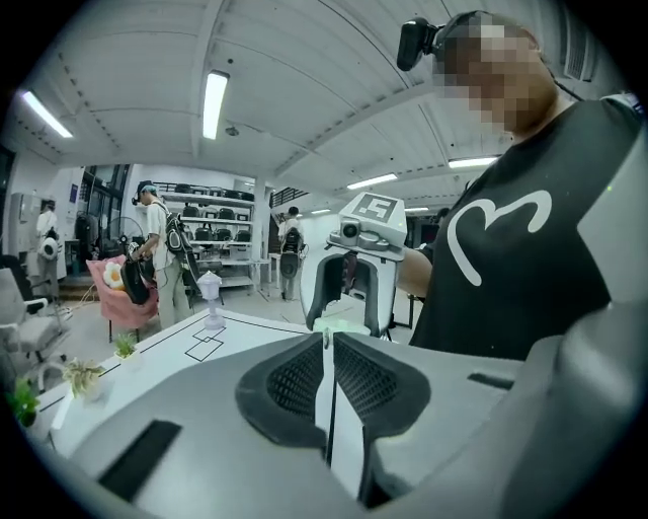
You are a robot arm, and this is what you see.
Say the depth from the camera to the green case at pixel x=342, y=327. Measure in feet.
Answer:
Roughly 0.4 ft
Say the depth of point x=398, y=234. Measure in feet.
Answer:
Roughly 0.6 ft
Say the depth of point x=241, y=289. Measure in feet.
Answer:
Roughly 10.4 ft
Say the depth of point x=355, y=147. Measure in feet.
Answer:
Roughly 8.1 ft
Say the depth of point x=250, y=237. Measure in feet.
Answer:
Roughly 10.9 ft
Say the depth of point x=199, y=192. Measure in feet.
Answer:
Roughly 7.9 ft
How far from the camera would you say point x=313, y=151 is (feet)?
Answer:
Roughly 8.0 ft
